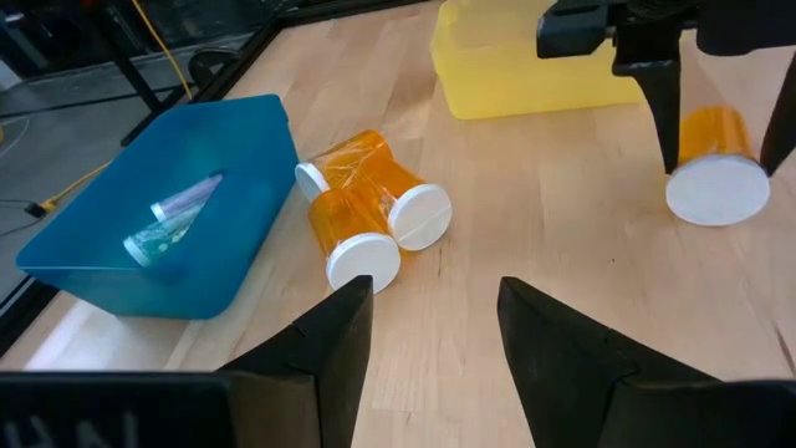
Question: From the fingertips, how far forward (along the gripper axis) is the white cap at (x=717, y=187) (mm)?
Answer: About 121mm along the axis.

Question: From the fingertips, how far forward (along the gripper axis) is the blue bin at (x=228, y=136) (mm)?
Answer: About 287mm along the axis.

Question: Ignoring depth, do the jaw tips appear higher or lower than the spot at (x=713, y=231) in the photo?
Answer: The jaw tips are lower in the photo.

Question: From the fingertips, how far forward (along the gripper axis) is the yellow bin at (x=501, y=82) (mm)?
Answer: About 255mm along the axis.

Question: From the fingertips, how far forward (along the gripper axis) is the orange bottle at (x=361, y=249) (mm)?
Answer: About 119mm along the axis.

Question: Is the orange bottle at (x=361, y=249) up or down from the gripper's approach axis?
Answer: The gripper should go down.

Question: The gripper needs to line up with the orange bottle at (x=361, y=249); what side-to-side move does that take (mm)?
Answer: About 34mm to the left.

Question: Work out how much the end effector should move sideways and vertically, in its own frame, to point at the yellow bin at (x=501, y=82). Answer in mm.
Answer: It's 71mm to the right and 55mm up in the gripper's frame.

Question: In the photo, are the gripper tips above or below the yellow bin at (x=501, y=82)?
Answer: In the photo, the gripper tips are below the yellow bin at (x=501, y=82).

